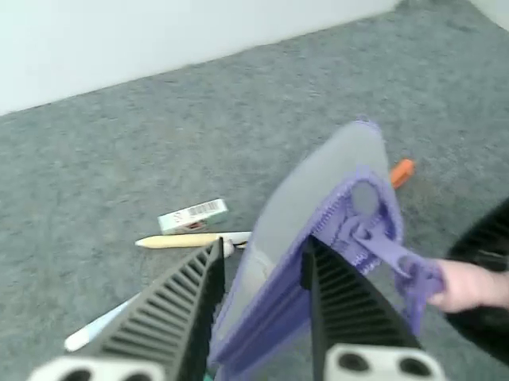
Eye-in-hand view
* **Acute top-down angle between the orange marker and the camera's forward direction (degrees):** 42
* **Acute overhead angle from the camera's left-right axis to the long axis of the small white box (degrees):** 21
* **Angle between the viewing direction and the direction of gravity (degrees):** 37
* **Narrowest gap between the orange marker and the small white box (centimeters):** 16.8
